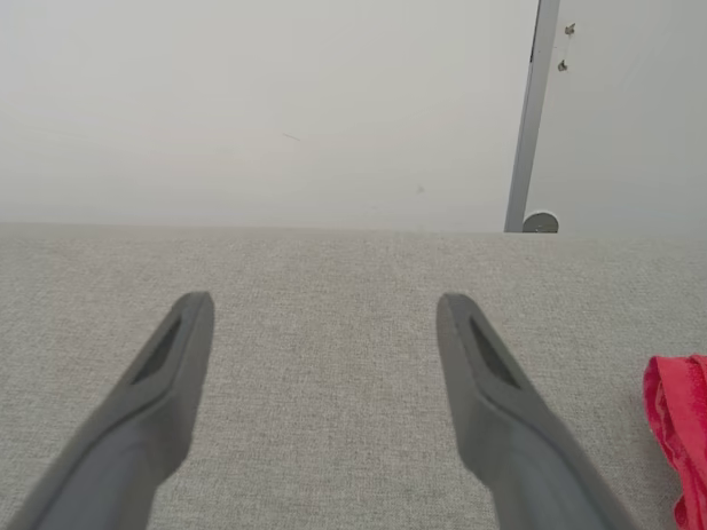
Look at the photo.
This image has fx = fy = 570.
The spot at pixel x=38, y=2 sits 563 mm from the camera.
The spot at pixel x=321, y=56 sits 584 mm from the camera.
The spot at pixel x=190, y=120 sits 621 mm from the camera.
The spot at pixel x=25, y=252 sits 427 mm from the camera.
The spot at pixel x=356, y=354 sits 315 mm from the camera.
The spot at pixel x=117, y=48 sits 585 mm from the camera.
